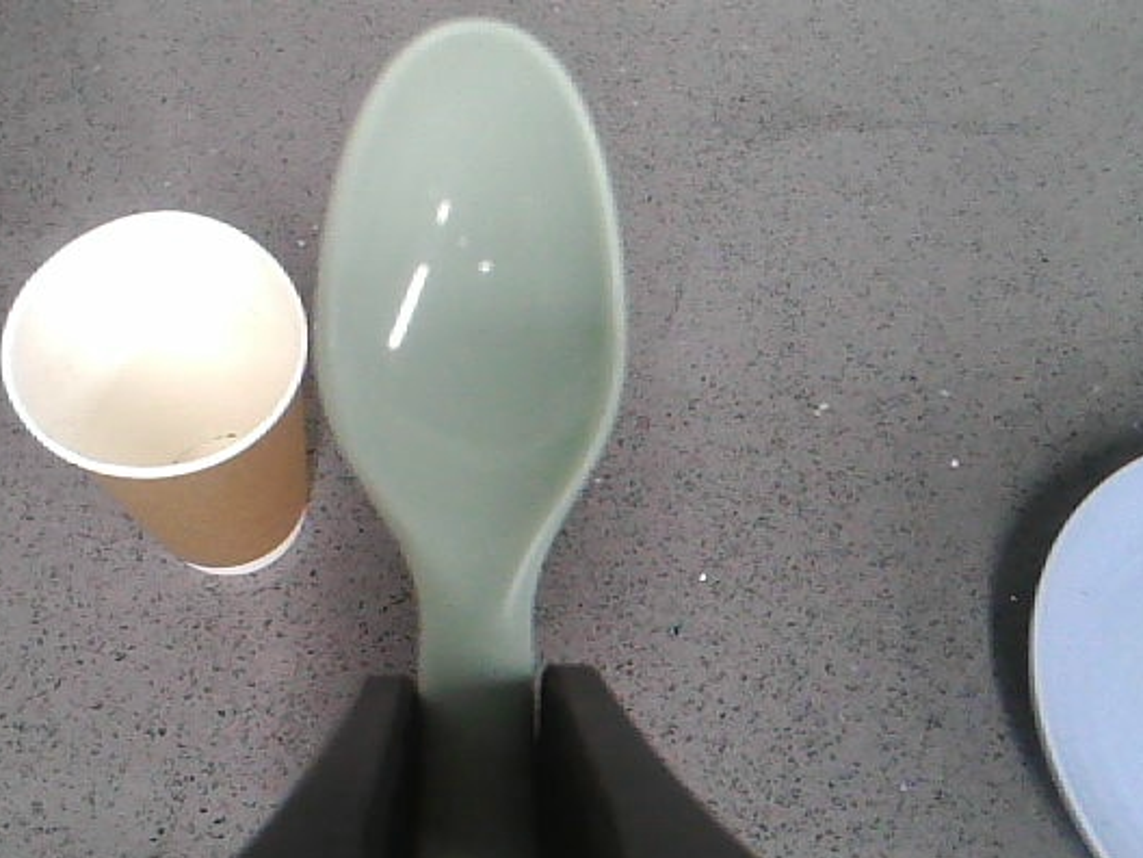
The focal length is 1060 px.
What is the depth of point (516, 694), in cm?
11.3
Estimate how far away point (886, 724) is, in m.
0.403
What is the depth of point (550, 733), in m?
0.102
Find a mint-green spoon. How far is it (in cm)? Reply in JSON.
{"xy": [470, 358], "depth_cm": 12.9}
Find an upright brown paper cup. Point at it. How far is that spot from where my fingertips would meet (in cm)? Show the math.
Where the fingertips would meet: pixel (477, 737), depth: about 12.0 cm
Upright brown paper cup: pixel (174, 391), depth: about 38.5 cm
Forward = object depth - fingertip depth = 38.5 - 12.0 = 26.5 cm
Right of the fingertips: about -10.9 cm
Down from the fingertips: about -5.9 cm
Total distance = sqrt(forward^2 + right^2 + down^2) = sqrt(26.5^2 + (-10.9)^2 + (-5.9)^2) = 29.3 cm
